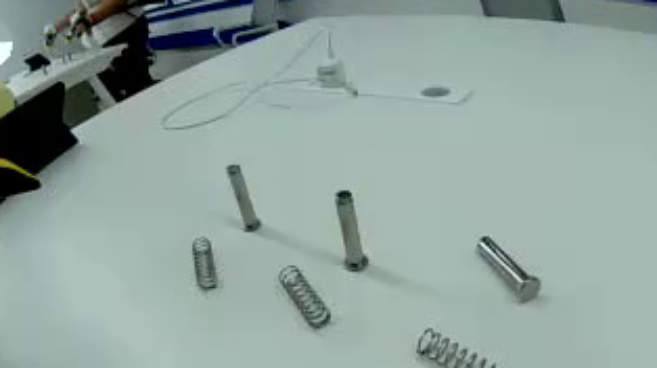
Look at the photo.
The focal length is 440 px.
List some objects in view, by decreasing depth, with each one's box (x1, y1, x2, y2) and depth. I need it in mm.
- white power strip: [287, 79, 473, 105]; 587 mm
- metal spring: [192, 236, 218, 291]; 319 mm
- metal cylindrical pin: [335, 190, 368, 272]; 302 mm
- metal spring: [278, 266, 331, 328]; 290 mm
- metal cylindrical pin: [477, 236, 540, 303]; 253 mm

